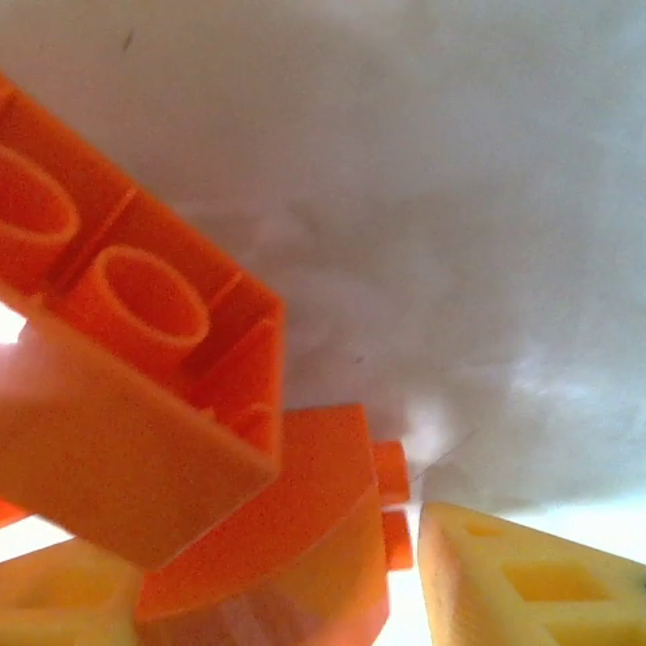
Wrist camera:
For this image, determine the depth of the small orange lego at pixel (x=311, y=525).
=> 6.2 centimeters
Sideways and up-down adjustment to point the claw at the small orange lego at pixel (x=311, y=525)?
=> 0.1 centimeters left, 2.4 centimeters up
